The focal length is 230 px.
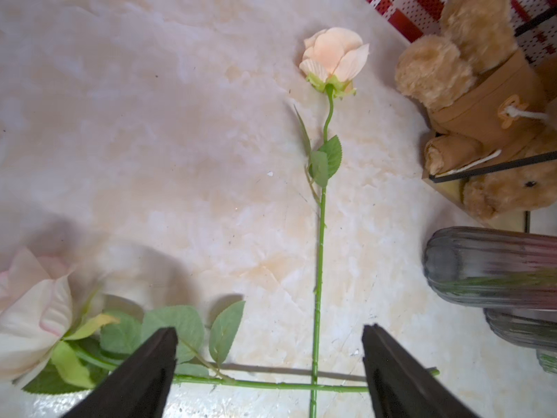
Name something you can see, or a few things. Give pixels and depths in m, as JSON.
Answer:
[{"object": "peach rose", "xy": [334, 60], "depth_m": 0.270}, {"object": "brown teddy bear", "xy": [479, 108], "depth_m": 0.316}, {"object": "white-pink rose", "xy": [14, 325], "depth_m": 0.129}]

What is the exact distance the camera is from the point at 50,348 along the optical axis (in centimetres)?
14.4

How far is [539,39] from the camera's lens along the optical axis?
391 millimetres

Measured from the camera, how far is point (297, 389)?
0.816ft

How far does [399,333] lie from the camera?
0.320 m

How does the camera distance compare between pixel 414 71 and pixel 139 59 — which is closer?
pixel 139 59

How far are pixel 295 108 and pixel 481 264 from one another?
28.6 centimetres

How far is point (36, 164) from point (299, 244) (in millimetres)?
244

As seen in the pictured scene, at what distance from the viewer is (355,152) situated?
1.060 ft

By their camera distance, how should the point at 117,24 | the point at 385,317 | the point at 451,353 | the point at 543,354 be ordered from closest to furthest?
the point at 117,24, the point at 385,317, the point at 451,353, the point at 543,354

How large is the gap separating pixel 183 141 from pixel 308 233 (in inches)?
6.46

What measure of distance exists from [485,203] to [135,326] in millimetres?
478

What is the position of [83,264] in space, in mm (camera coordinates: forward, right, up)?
(182, -157, -42)

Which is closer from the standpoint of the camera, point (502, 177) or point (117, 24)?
point (117, 24)

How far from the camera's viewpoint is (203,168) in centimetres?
23.2

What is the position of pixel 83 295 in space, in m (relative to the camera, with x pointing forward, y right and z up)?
(0.180, -0.155, -0.064)

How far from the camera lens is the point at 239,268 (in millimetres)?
236

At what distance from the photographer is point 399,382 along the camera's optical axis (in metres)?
0.073
